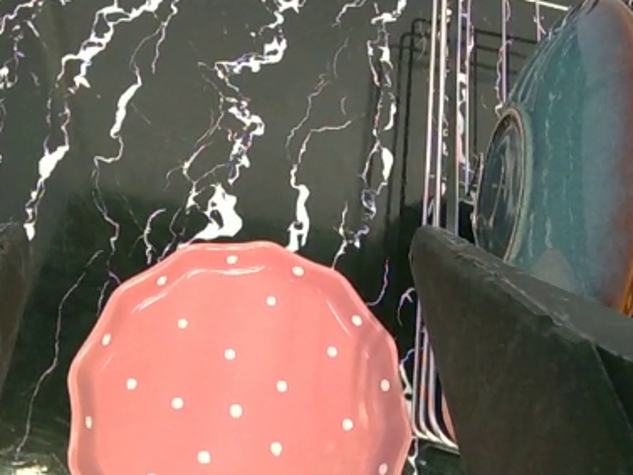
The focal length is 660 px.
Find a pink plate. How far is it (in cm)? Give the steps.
Location: (240, 423)
Edge pixels: (73, 401), (403, 401)
Span in the image = 403 − 73 = 330 px
Actual span ≈ 19.4 cm
Depth = focal length × actual span / span in the image = 660 × 19.4 / 330 = 38.8 cm
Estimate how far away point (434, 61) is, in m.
0.524
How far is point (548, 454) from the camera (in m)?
0.089
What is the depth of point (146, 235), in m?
0.438
